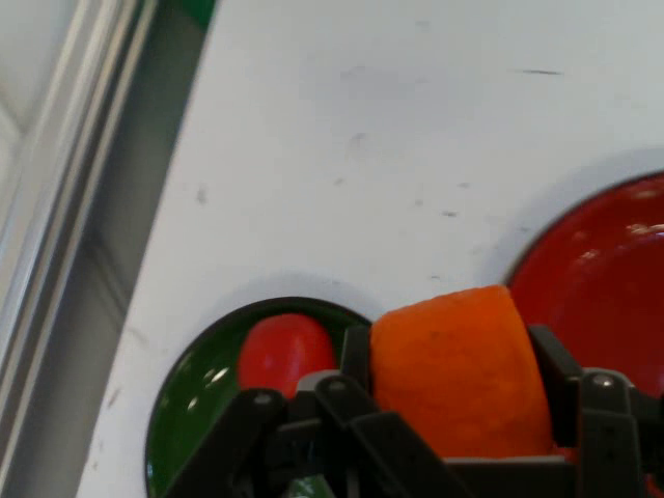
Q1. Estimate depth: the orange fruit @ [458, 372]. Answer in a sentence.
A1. It's roughly 0.154 meters from the lens.

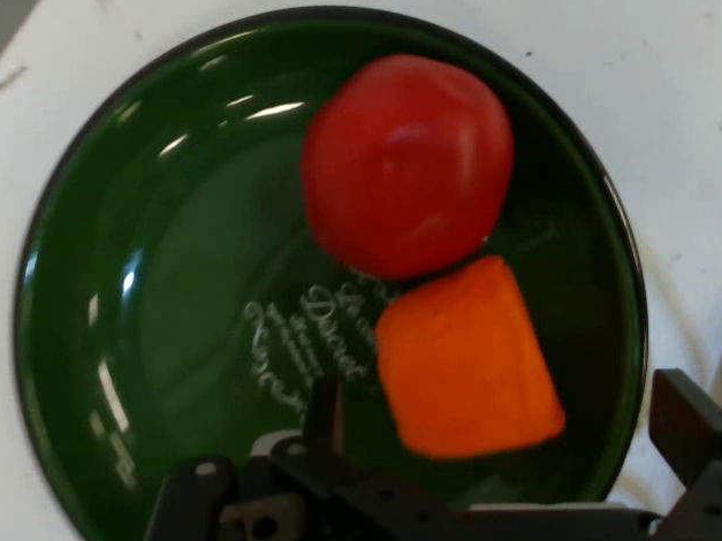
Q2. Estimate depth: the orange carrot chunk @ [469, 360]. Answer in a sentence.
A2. It's roughly 0.208 meters from the lens.

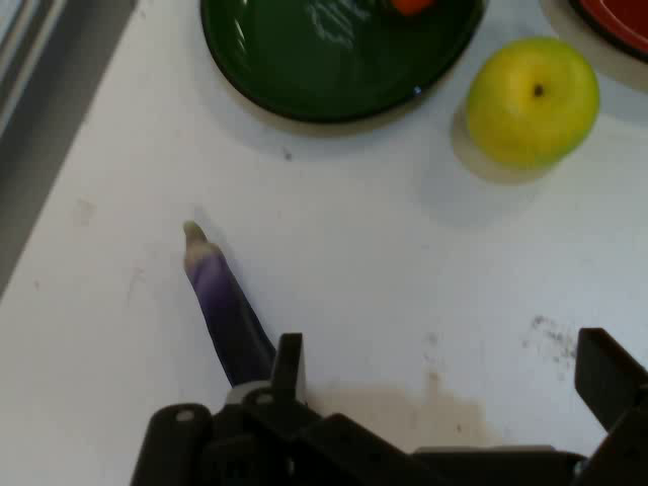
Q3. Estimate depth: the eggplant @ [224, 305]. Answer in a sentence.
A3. It's roughly 0.432 meters from the lens.

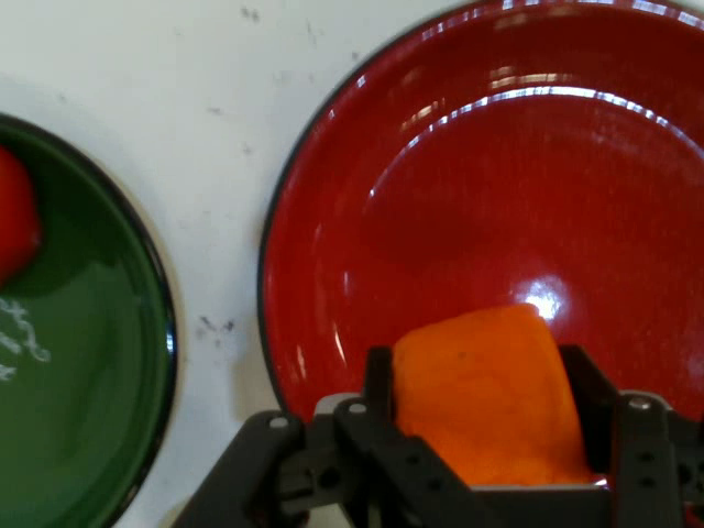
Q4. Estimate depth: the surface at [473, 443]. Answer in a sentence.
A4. It's roughly 0.152 meters from the lens.

